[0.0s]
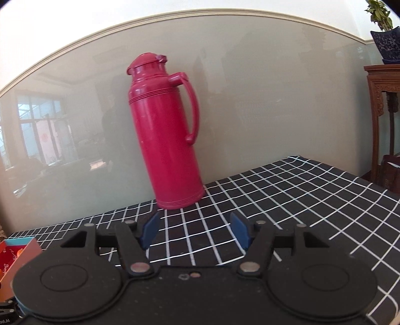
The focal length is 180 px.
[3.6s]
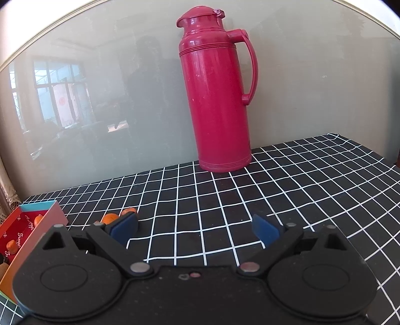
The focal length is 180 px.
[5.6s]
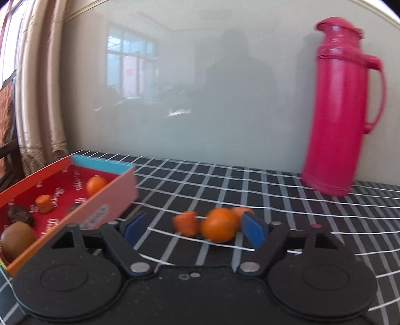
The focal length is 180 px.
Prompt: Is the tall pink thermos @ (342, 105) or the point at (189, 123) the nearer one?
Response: tall pink thermos @ (342, 105)

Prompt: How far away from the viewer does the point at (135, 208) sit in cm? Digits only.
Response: 26.4

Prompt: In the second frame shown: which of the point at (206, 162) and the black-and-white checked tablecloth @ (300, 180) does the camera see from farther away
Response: point at (206, 162)

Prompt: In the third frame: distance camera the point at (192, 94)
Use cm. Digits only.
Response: 42.0

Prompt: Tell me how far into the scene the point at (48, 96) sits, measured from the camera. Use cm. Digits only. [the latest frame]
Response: 43.5

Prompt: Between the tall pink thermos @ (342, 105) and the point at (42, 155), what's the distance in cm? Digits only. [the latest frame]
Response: 83.5

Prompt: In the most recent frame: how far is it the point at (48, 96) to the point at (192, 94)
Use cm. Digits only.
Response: 48.6

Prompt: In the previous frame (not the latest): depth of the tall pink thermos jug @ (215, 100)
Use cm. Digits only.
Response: 34.8

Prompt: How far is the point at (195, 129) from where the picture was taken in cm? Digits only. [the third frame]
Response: 45.1

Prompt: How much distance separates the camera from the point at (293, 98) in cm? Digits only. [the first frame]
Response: 53.5

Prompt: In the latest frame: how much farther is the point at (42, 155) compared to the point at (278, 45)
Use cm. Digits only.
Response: 16.0

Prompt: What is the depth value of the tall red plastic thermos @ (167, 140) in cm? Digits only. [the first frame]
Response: 39.4

